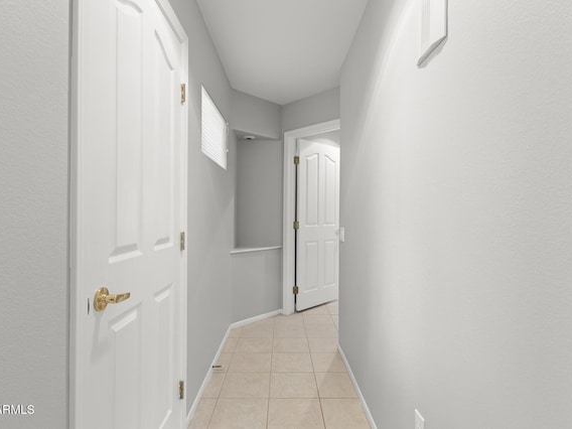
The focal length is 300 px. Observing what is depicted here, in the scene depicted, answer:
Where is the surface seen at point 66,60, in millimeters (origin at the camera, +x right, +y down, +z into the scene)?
(-571, -401, 775)

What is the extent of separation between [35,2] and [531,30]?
109cm

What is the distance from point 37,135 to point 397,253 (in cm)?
136

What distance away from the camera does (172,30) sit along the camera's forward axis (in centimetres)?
152

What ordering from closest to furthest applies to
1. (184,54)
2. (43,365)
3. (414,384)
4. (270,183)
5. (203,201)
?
1. (43,365)
2. (414,384)
3. (184,54)
4. (203,201)
5. (270,183)

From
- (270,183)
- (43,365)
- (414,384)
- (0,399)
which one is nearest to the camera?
(0,399)

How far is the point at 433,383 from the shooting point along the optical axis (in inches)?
41.4

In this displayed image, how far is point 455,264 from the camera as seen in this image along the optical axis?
925 millimetres

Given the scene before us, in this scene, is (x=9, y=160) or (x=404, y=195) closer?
(x=9, y=160)

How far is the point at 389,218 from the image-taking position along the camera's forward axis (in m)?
1.50

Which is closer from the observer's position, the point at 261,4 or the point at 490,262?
the point at 490,262

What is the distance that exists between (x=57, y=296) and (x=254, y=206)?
10.1ft

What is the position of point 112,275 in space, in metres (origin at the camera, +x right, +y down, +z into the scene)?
(-0.59, 0.21, 1.00)

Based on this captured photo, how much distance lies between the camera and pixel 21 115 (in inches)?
25.1

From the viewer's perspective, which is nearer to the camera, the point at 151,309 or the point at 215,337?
the point at 151,309

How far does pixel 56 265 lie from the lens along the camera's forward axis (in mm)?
749

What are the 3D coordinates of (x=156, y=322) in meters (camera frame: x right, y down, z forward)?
(-0.59, 0.50, 1.37)

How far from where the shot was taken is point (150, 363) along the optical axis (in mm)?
1297

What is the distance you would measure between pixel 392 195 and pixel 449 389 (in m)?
0.83

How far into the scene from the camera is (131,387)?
1.14 m

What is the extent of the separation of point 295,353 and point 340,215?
4.31 ft

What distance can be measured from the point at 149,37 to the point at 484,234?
142 cm

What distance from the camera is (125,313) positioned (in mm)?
1100
